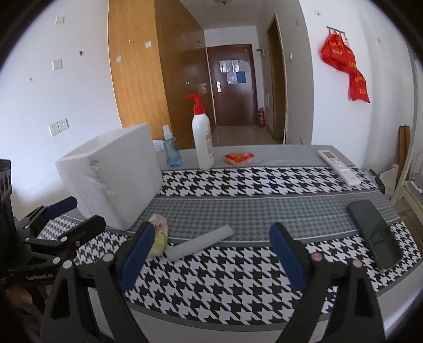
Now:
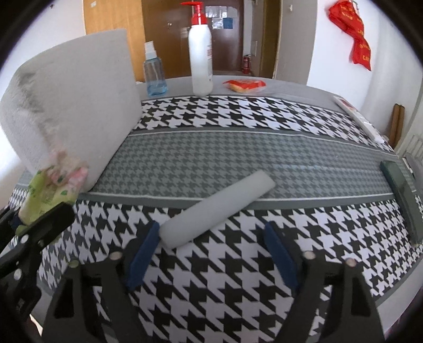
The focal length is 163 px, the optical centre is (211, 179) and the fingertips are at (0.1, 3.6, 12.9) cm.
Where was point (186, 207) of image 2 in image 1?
[181, 243]
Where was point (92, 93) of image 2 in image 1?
[131, 173]
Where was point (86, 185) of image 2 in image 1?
[125, 226]
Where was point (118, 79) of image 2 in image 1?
[146, 161]
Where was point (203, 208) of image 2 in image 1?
[189, 243]
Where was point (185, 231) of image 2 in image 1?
[179, 254]
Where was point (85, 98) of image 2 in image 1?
[128, 176]
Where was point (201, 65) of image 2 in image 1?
[202, 147]
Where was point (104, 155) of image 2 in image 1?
[138, 210]
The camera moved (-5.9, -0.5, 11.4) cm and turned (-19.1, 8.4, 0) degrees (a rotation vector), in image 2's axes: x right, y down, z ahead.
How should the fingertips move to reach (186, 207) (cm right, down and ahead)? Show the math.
Same point in image 1: (181, 243)
Lens distortion: small
Corrected for the turn = (181, 243) rotated by (19.1, -8.4, 0) degrees = (158, 187)
Parallax in x = 158 - 186 = -28 px
Pixels from centre = 158 - 211 = -53 px
Depth = (focal length * move right - pixels from centre * move ahead) / parallax = (163 * (-5.9) - (-53) * 11.4) / (-28) = (-961.7 - (-604.2)) / (-28) = -357.5 / (-28) = 12.8 cm
Right of the camera = (x - centre x) * depth / focal length = (186 - 211) * 12.8 / 163 = -2.0 cm
Down from the camera = (y - centre y) * depth / focal length = (207 - 179) * 12.8 / 163 = 2.2 cm
Offset = (right, down, depth) - fingertips = (-2.0, 2.2, 12.8) - (0.1, 3.6, 12.9) = (-2.1, -1.4, -0.1) cm
If I closed now, would that point be between the fingertips? maybe
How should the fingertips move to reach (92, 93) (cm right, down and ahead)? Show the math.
Same point in image 1: (131, 173)
Lens distortion: too large to triangulate
Depth ≈ 12.0 cm
Right of the camera ≈ -12.9 cm
Down from the camera ≈ -9.3 cm
Offset = (right, down, depth) - fingertips = (-12.9, -9.3, 12.0) - (0.1, 3.6, 12.9) = (-13.0, -12.9, -0.9) cm
If I closed now, would that point be between the fingertips? no
